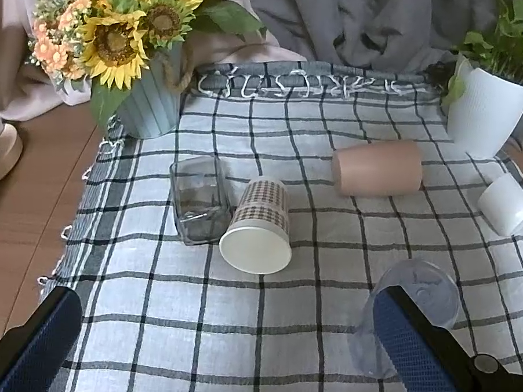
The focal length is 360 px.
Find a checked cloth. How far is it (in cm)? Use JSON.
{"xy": [203, 373], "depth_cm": 30.3}
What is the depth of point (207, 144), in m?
0.543
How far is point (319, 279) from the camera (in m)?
0.368
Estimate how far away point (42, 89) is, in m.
0.667
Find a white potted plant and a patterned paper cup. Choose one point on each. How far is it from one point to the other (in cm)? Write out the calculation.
White potted plant: pixel (490, 88), depth ≈ 39.7 cm
Patterned paper cup: pixel (255, 243), depth ≈ 34.9 cm
Offset in the image plane ≈ 40.5 cm
Depth offset = 39.7 − 34.9 = 4.8 cm
Straight-line distance = √(offset in the image plane² + depth offset²) = √(40.5² + 4.8²) = 40.8 cm
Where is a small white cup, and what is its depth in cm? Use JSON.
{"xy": [503, 204], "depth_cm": 35.6}
